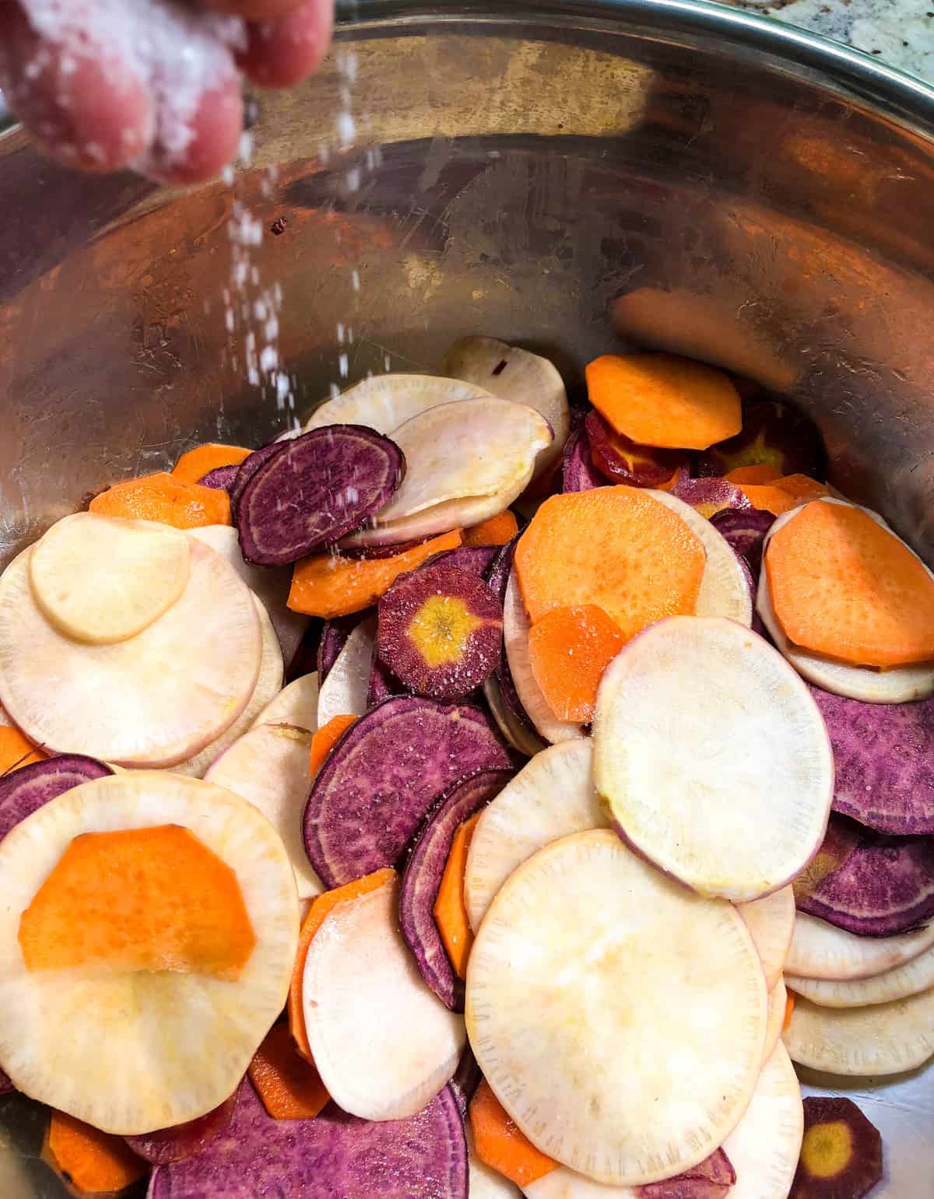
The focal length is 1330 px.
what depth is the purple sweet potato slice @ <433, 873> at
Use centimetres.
30 cm.

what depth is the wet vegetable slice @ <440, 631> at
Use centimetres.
31 cm.

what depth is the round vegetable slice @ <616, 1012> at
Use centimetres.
28 cm.

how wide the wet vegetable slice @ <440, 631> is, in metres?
Just about 0.03 m.

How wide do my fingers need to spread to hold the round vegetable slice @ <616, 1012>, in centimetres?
It's about 6 cm across.

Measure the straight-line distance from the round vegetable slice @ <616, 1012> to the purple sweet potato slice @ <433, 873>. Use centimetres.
Roughly 5 cm in a straight line.

